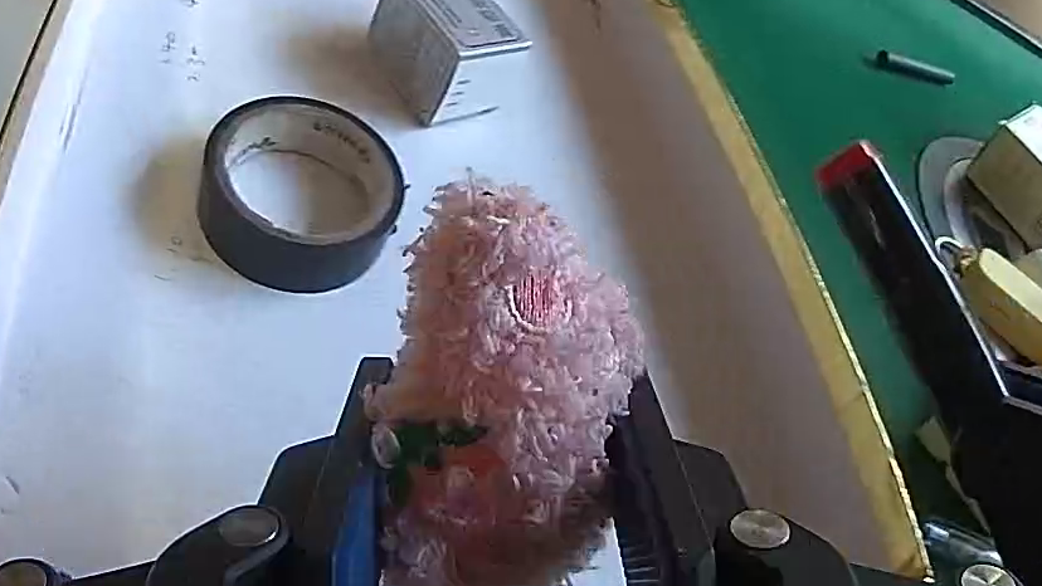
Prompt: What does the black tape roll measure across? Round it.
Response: 2 inches

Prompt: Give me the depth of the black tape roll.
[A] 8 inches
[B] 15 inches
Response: [A] 8 inches

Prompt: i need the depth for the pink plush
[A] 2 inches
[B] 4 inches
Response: [B] 4 inches

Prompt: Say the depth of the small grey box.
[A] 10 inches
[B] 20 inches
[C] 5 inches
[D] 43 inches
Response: [A] 10 inches

